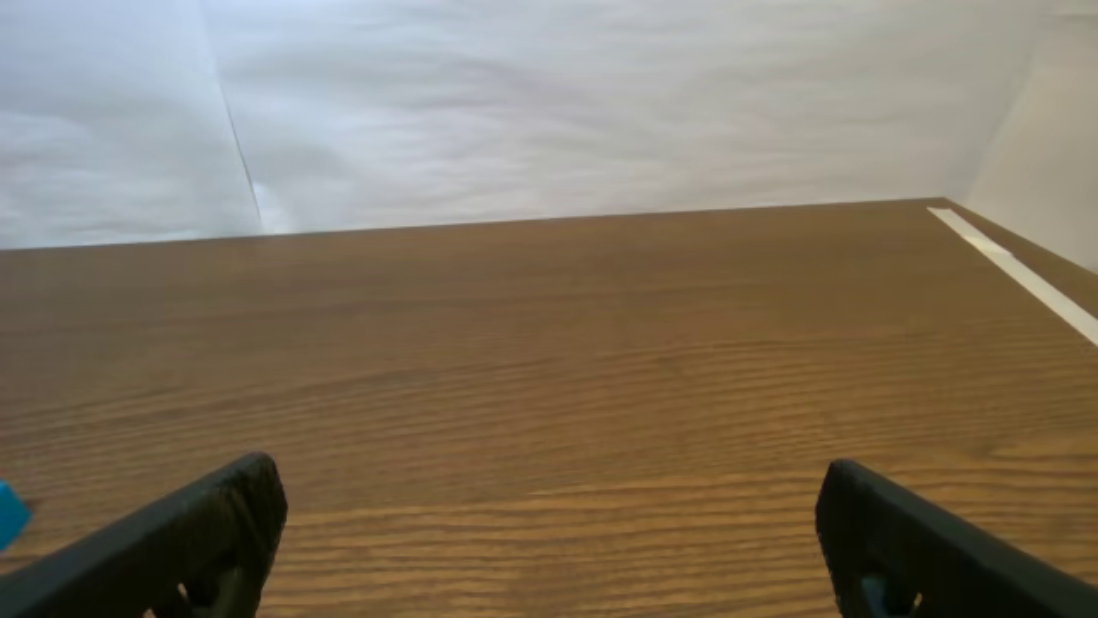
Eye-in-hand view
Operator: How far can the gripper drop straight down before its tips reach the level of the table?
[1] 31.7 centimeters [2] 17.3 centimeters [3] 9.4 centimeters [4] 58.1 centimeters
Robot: 2
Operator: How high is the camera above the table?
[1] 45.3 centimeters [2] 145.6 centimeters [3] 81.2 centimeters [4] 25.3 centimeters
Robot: 4
